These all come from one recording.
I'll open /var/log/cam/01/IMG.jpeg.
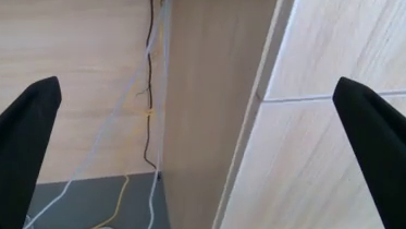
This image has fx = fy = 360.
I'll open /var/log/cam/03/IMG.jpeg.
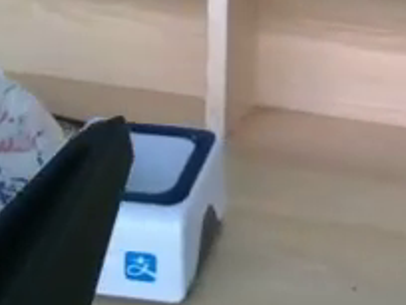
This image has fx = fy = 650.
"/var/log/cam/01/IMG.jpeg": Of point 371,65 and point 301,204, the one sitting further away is point 301,204.
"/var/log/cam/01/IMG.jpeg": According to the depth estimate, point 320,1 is 0.30 m from the camera.
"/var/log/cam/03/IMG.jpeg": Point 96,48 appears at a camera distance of 0.74 m.
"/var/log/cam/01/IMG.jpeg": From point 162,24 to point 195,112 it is 0.26 m.
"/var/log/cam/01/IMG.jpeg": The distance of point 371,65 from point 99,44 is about 0.62 m.
